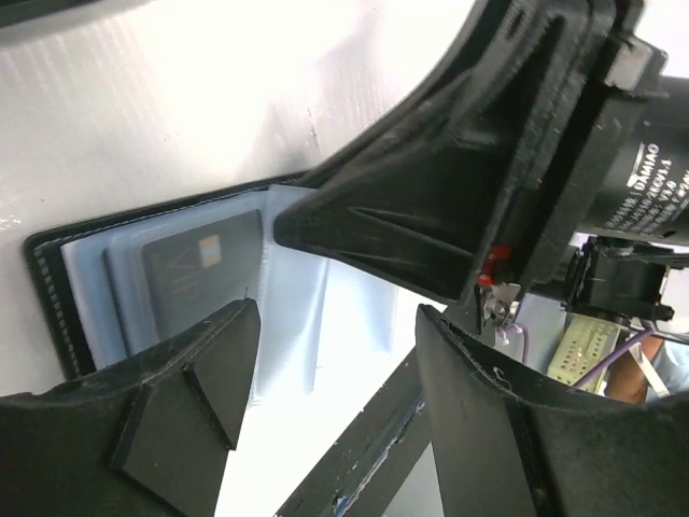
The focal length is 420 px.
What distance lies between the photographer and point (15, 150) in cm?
11.5

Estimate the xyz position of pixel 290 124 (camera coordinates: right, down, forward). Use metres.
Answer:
(-0.026, -0.061, 0.186)

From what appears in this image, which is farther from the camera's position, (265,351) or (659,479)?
(265,351)

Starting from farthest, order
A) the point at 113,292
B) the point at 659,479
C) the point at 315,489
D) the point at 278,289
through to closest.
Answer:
the point at 315,489
the point at 278,289
the point at 113,292
the point at 659,479

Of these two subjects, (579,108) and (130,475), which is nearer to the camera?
(130,475)

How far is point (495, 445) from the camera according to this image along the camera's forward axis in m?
0.064

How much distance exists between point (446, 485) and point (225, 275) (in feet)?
0.369

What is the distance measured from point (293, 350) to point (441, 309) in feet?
0.595

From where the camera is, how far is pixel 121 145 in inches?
5.31

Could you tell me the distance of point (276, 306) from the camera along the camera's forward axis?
19.6 cm

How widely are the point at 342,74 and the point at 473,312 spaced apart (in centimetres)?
28.5

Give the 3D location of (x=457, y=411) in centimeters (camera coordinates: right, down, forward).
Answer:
(2.3, 3.1, 8.9)

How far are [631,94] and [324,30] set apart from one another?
0.132 meters

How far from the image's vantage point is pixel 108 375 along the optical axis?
0.263ft

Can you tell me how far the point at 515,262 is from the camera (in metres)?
0.148

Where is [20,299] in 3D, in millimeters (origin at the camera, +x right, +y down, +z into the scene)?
(-97, 11, 124)

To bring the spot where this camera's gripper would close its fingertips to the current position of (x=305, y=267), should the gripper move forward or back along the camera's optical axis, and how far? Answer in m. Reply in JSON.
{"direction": "forward", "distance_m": 0.053}

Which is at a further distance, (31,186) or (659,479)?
(31,186)

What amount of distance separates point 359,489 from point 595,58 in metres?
0.315

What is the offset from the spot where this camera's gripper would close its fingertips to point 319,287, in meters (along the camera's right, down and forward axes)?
(-0.011, -0.004, 0.065)

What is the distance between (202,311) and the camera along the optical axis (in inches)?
6.52

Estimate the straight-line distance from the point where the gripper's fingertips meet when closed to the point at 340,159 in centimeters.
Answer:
6.2

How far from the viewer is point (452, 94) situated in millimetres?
137

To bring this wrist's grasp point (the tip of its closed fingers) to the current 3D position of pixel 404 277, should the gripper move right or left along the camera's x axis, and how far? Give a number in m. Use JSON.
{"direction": "right", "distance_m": 0.025}

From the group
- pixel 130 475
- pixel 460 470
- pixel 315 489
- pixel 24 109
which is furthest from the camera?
pixel 315 489

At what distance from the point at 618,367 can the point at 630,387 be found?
0.066 metres

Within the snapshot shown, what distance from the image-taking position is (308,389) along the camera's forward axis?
0.240m
